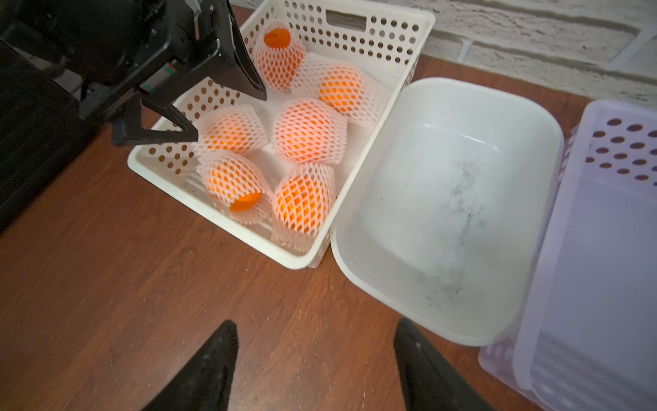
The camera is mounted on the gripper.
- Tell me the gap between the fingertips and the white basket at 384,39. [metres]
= 0.383
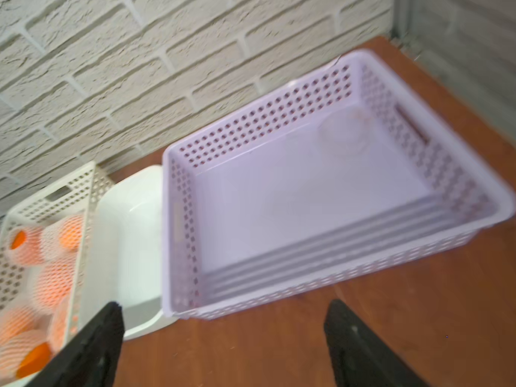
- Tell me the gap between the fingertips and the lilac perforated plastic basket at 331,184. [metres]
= 0.303
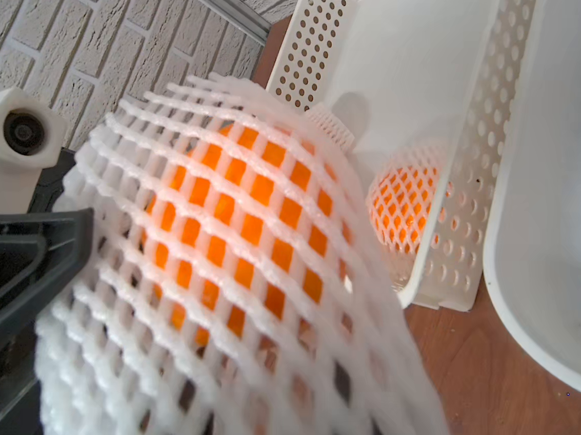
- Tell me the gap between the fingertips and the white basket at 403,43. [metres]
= 0.348
